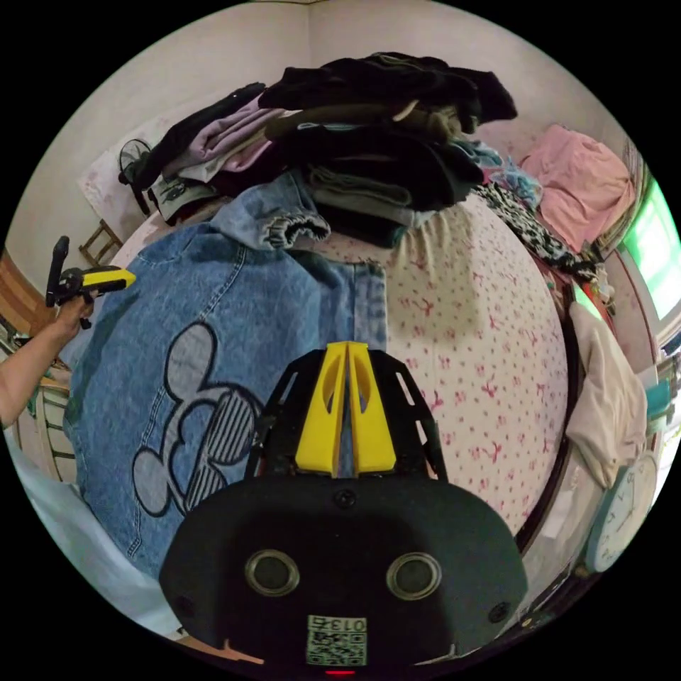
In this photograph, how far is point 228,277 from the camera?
28.5 cm

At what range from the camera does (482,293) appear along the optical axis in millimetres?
296

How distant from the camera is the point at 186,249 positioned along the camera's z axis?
30.1 cm

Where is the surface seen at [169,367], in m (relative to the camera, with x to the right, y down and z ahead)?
(-0.261, 0.033, 0.231)

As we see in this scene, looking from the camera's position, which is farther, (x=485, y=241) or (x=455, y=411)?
(x=485, y=241)

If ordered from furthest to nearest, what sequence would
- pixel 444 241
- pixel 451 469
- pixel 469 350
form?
1. pixel 444 241
2. pixel 469 350
3. pixel 451 469

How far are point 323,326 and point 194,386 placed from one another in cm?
19.8

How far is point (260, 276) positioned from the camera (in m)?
0.276

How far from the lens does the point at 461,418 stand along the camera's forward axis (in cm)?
22.1

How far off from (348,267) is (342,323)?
8.7 cm

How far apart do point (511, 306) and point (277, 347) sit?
0.415 m

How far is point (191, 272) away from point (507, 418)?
1.904 feet

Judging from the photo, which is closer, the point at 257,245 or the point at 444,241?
the point at 257,245

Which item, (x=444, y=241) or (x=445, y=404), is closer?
(x=445, y=404)

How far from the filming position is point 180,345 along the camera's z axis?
243mm

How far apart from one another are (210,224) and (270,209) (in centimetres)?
13.1

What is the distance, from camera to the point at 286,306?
10.45 inches

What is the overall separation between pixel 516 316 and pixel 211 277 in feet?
1.815

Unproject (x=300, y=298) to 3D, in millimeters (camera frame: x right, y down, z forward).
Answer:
(-57, -65, 263)

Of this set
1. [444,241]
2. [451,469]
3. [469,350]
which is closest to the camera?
[451,469]

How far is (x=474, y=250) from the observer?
0.341 meters

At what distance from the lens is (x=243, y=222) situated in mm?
261

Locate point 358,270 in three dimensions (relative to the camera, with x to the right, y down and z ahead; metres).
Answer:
(0.024, -0.107, 0.270)
